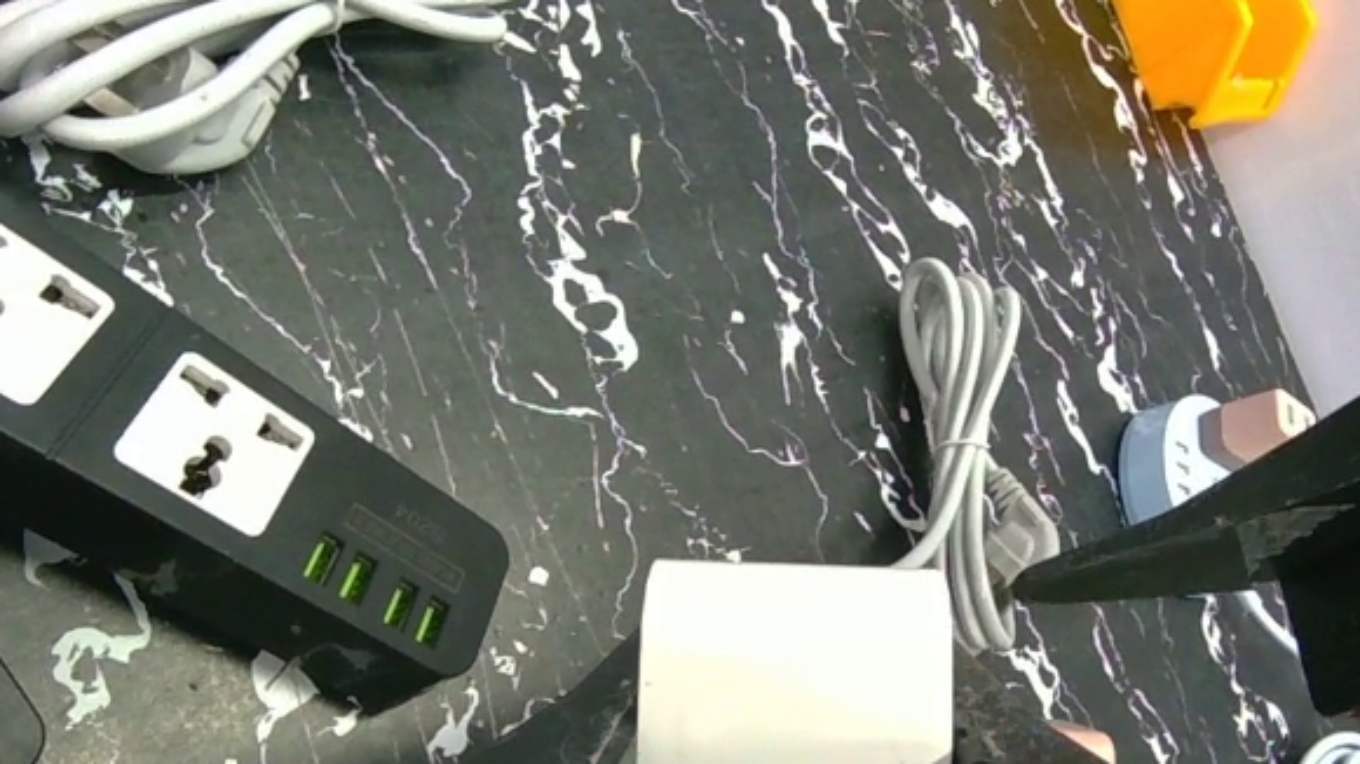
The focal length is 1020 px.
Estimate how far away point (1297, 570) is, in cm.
26.1
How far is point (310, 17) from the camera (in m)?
0.284
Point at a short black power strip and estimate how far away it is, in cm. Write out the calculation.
Position in the image: (153, 451)
Edges: (81, 552), (203, 328)
Apparent size = sqrt((203 - 81)^2 + (552 - 328)^2) = 255 px
Physical size: about 5.7 cm
Depth = focal length * physical size / apparent size = 1020 * 5.7 / 255 = 22.8 cm
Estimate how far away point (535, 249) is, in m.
0.348
